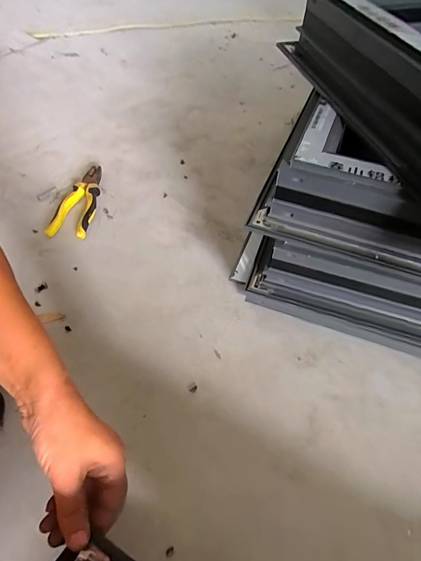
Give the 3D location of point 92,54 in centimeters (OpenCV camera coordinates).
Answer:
(-34.9, -67.0, 103.2)

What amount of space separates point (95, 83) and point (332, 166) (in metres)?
0.84

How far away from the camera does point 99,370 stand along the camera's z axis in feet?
1.51

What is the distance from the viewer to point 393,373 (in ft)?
1.52

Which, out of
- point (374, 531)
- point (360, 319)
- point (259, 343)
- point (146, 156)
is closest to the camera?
point (374, 531)

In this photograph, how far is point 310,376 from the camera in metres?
0.47

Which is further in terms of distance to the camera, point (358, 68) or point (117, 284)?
point (117, 284)

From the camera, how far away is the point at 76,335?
494 millimetres

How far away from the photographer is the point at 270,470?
398 millimetres

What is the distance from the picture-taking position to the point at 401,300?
396mm

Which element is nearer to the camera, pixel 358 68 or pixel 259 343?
pixel 358 68

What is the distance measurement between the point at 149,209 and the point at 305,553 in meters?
0.56

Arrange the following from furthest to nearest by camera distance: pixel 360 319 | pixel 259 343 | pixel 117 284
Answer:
pixel 117 284, pixel 259 343, pixel 360 319

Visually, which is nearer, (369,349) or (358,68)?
(358,68)

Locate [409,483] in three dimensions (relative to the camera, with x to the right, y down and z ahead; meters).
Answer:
(0.221, 0.226, 0.389)

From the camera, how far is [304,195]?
1.205 ft

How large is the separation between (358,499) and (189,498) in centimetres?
18.5

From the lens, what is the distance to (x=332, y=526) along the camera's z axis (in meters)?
0.37

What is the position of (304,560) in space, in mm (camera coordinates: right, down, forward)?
(94, 280, 348)

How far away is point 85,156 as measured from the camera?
0.75 m

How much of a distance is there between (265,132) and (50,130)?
1.609 feet

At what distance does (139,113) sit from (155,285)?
0.50 m

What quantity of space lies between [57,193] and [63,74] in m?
0.53
